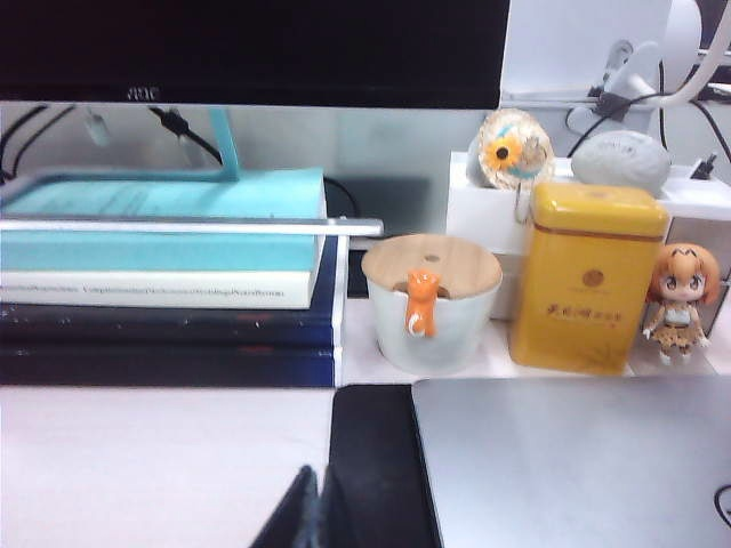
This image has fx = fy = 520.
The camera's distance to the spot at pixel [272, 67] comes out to 37.9 cm.
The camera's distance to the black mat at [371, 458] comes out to 31.3 cm.
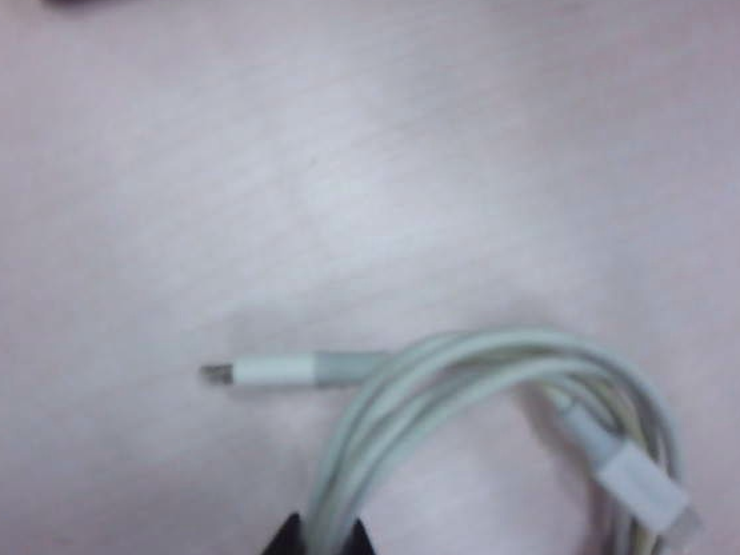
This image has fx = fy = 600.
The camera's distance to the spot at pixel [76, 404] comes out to 10.8 cm.
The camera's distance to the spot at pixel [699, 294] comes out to 13.3 cm.
